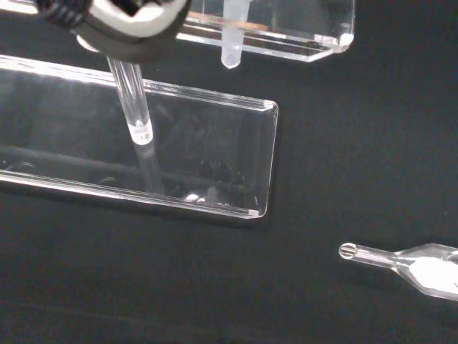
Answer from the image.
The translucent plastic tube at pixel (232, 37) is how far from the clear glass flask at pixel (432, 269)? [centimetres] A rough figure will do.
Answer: 24 cm.
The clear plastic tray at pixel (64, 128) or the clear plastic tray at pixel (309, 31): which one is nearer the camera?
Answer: The clear plastic tray at pixel (309, 31).
